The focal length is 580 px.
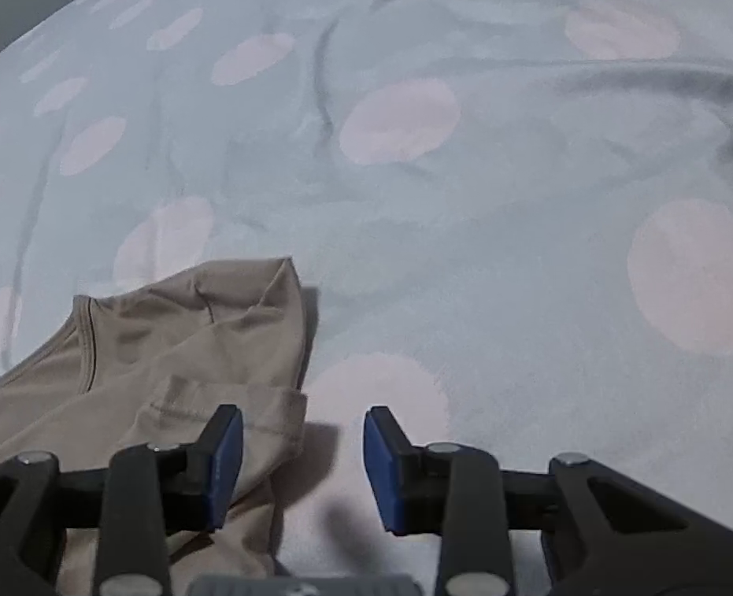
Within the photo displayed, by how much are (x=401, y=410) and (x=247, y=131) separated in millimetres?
229

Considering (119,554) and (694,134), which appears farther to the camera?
(694,134)

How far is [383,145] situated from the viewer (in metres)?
0.310

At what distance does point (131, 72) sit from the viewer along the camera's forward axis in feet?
1.688

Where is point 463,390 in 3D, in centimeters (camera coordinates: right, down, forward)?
(3.6, 3.4, 21.4)

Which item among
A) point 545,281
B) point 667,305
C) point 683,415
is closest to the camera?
point 683,415

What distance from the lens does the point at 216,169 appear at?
0.352 metres

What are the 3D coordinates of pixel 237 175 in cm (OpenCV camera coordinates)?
(-7.6, -7.2, 33.9)

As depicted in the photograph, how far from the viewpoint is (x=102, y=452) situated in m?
0.237

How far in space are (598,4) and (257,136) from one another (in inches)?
9.40

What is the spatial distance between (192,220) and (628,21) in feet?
0.951

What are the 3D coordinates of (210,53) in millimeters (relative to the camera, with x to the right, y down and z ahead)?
(-132, -212, 467)

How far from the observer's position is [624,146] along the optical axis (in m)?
0.254

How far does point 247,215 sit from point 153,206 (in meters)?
0.080

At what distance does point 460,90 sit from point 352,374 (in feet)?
0.582

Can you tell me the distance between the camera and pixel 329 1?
1.471 ft

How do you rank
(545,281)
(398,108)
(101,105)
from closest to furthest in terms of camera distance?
1. (545,281)
2. (398,108)
3. (101,105)

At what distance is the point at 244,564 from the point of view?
182 mm

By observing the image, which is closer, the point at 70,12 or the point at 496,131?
the point at 496,131

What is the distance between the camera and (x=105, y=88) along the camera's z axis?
51.7 centimetres

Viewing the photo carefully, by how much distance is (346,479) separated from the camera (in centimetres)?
20.7

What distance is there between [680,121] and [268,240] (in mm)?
217

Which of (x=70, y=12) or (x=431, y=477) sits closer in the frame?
(x=431, y=477)
